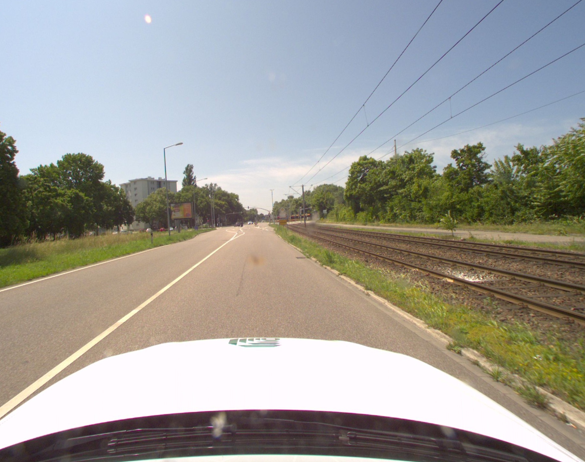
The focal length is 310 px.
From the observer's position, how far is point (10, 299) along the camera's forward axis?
6.24 meters

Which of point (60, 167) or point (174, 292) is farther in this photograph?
point (60, 167)

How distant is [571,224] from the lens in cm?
1971

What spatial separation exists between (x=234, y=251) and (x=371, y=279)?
10157 mm

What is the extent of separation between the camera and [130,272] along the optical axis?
9813 mm

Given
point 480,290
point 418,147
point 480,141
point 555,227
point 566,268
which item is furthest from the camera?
point 418,147

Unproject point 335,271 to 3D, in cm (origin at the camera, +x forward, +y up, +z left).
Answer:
(946, -117, -118)

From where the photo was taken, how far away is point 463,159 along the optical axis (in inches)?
1145

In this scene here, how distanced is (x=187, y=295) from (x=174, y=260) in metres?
7.05

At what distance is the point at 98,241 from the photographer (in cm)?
2123

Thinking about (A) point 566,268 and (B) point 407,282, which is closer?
(B) point 407,282

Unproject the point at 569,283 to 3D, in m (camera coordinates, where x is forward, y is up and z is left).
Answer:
(7.19, -1.02, -5.44)

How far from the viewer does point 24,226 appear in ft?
116

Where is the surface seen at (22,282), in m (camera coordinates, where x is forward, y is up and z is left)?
(8.21, -1.50, 7.86)

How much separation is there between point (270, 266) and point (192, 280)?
11.2ft

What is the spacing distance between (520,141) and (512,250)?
1450 cm

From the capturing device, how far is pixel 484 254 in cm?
1165

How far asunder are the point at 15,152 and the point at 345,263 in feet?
148

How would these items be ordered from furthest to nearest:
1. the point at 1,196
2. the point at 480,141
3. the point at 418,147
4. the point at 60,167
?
the point at 60,167, the point at 418,147, the point at 1,196, the point at 480,141

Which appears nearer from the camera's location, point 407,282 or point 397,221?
point 407,282

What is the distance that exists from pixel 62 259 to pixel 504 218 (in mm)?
28205

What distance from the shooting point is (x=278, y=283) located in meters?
7.92

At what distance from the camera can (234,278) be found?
861 cm
